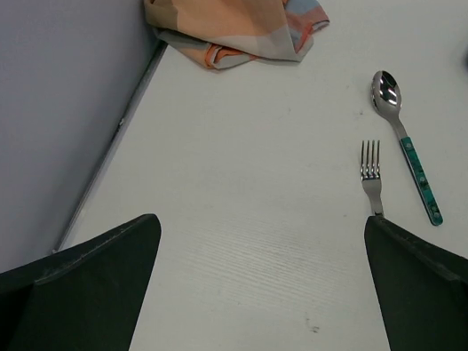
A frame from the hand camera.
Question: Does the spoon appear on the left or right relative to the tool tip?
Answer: Relative to the gripper, the spoon is on the right.

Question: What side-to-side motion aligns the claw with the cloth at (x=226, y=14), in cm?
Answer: To be in line with the cloth at (x=226, y=14), the fingertips should slide 6 cm to the left.

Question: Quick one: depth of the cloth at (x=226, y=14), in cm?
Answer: The image puts the cloth at (x=226, y=14) at a depth of 47 cm.

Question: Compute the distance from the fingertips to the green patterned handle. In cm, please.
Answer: The green patterned handle lies roughly 32 cm from the fingertips.

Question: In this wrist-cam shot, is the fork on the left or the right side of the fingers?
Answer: Horizontally, the fork is offset from the gripper to the right.

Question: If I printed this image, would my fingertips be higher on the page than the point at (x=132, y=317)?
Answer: Yes.

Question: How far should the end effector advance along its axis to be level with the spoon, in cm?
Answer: The fingertips would draw level with the spoon after a forward move of 29 cm.

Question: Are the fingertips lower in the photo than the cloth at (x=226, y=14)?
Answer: Yes.

